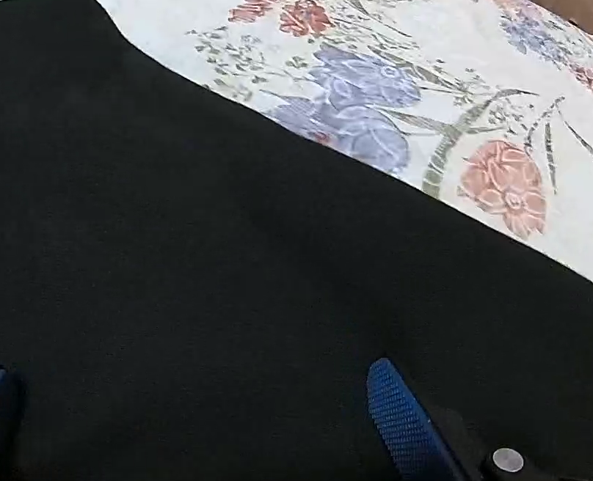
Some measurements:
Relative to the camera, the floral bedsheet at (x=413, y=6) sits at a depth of 10.4 inches.
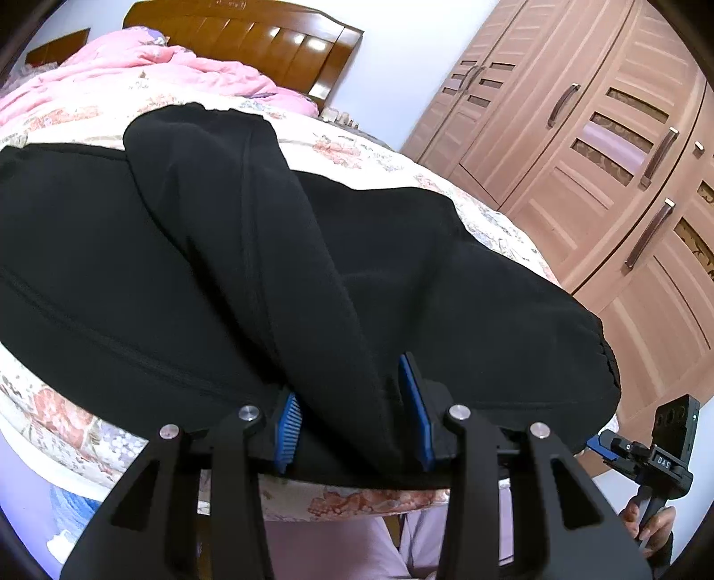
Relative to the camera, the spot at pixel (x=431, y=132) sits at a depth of 53.5 inches.
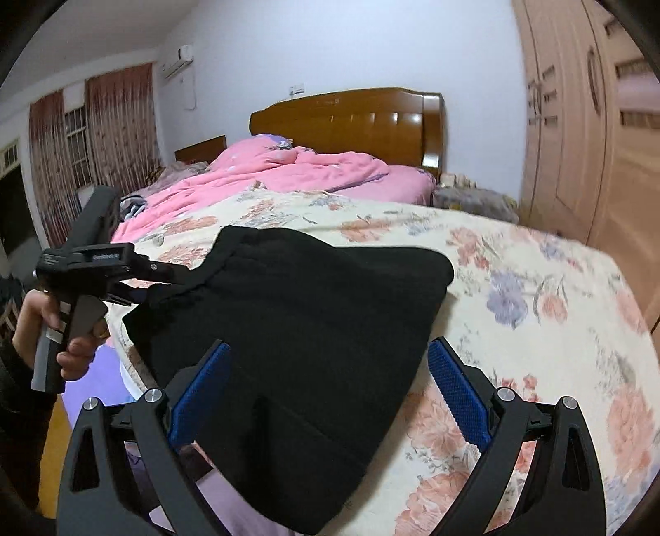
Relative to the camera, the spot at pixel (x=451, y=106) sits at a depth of 52.0 inches.
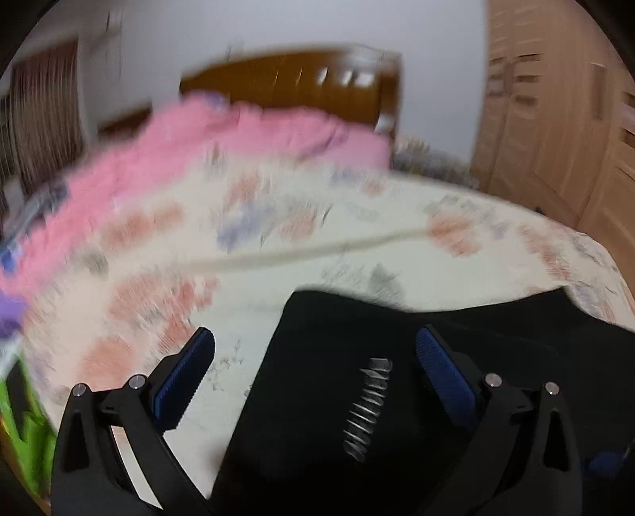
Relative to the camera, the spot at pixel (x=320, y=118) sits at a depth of 45.6 inches.
